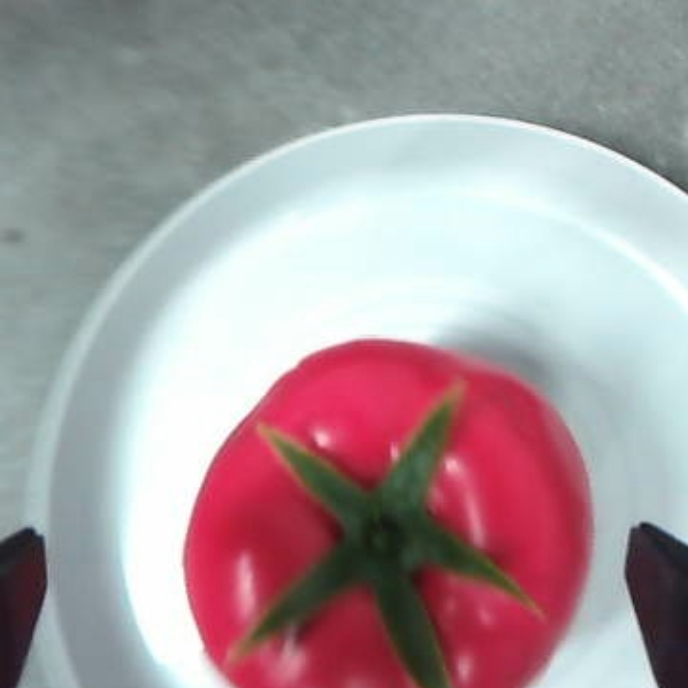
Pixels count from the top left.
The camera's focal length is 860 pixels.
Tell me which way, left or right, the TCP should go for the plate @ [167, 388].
Left
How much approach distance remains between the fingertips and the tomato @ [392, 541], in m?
0.02 m
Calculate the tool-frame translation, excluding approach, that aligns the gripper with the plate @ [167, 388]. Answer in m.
Left: 0.05 m / down: 0.02 m
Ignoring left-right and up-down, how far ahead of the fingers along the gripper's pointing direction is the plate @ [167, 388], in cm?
11 cm
